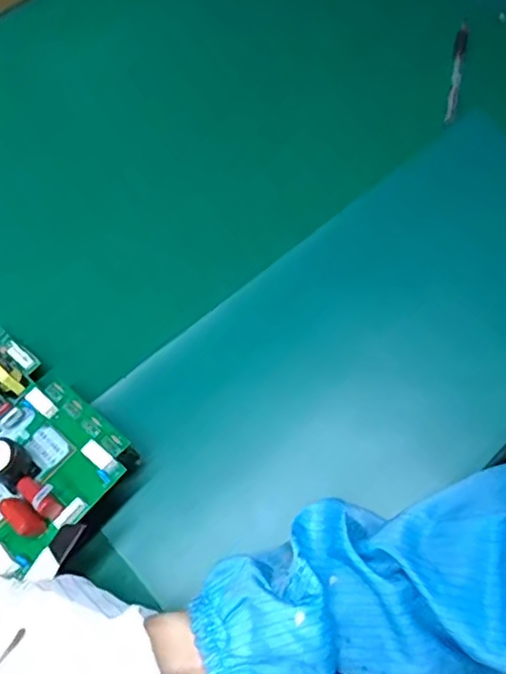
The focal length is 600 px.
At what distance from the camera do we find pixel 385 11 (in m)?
0.632

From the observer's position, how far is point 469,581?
0.974 ft

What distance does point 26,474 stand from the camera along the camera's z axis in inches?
14.56

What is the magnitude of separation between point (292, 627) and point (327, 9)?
64.4cm

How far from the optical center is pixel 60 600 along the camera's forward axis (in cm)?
31.4

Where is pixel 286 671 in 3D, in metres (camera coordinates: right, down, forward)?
(0.017, 0.167, 0.292)

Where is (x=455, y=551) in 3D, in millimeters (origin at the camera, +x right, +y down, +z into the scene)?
(107, 114, 307)

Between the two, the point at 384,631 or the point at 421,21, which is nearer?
the point at 384,631

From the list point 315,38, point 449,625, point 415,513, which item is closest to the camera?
point 449,625

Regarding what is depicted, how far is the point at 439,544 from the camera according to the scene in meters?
0.312

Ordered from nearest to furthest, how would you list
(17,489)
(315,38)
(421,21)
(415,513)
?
(415,513), (17,489), (421,21), (315,38)

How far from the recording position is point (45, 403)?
16.01 inches

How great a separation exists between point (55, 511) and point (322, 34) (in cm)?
58.1

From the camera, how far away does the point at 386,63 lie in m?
0.625

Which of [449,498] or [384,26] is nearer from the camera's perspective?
[449,498]

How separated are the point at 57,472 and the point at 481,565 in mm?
254

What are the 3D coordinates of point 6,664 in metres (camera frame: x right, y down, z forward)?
(-0.137, 0.183, 0.332)

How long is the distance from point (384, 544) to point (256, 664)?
8.9cm

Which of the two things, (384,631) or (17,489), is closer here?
(384,631)

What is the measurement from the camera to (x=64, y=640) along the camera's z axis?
313 millimetres

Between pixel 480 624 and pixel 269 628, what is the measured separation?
0.104 metres

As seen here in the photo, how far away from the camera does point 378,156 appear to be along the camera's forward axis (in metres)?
0.649

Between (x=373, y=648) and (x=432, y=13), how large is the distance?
1.884 feet
